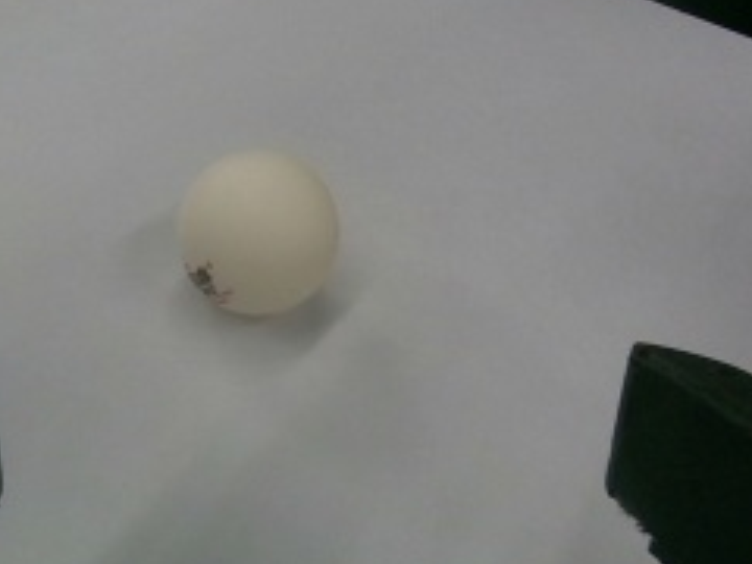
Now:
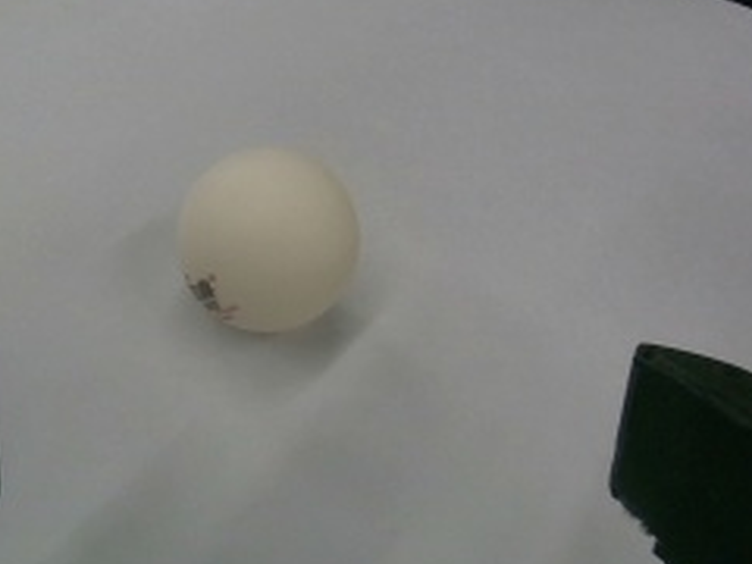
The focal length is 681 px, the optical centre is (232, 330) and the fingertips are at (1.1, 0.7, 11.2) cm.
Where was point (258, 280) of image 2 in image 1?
[251, 267]
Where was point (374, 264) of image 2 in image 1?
[353, 253]
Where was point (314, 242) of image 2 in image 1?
[300, 235]
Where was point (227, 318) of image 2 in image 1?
[222, 302]
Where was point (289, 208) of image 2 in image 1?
[277, 205]
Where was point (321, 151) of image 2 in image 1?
[306, 155]
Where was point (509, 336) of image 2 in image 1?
[482, 322]
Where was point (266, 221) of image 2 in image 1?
[256, 215]
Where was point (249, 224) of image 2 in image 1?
[241, 217]
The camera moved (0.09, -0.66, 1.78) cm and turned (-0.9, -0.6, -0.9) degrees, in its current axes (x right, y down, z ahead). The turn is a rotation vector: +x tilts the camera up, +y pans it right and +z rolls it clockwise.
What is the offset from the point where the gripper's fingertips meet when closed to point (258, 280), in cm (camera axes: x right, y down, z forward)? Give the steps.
Same point in image 1: (251, 267)
Lens distortion: small
With the camera's turn undone = (251, 267) rotated by (0.9, 0.6, 0.9) degrees = (259, 257)
Shift in y = 257 − 280 = -23 px
Pixels from centre = 257 − 330 = -73 px
Depth = (focal length × move down − pixels from centre × move ahead) / shift = (681 × (-0.66) − (-73) × 1.78) / (-23) = (-449.46 − (-129.94)) / (-23) = -319.52 / (-23) = 13.9 cm
Right of the camera = (x − centre x) × depth / focal length = (258 − 232) × 13.9 / 681 = 0.5 cm
Down from the camera = (y − centre y) × depth / focal length = (280 − 330) × 13.9 / 681 = -1.0 cm
Offset = (right, down, depth) − fingertips = (0.5, -1.0, 13.9) − (1.1, 0.7, 11.2) = (-0.6, -1.7, 2.7) cm
Between the fingers? no
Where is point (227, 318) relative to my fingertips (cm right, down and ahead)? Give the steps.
Same point in image 1: (222, 302)
Lens distortion: small
With the camera's turn undone = (222, 302) rotated by (0.9, 0.6, 0.9) degrees = (230, 291)
Shift in y = 291 − 318 = -27 px
Pixels from centre = 291 − 330 = -39 px
Depth = (focal length × move down − pixels from centre × move ahead) / shift = (681 × (-0.66) − (-39) × 1.78) / (-27) = (-449.46 − (-69.42)) / (-27) = -380.04 / (-27) = 14.1 cm
Right of the camera = (x − centre x) × depth / focal length = (227 − 232) × 14.1 / 681 = -0.1 cm
Down from the camera = (y − centre y) × depth / focal length = (318 − 330) × 14.1 / 681 = -0.2 cm
Offset = (right, down, depth) − fingertips = (-0.1, -0.2, 14.1) − (1.1, 0.7, 11.2) = (-1.2, -0.9, 2.9) cm
Between the fingers? no
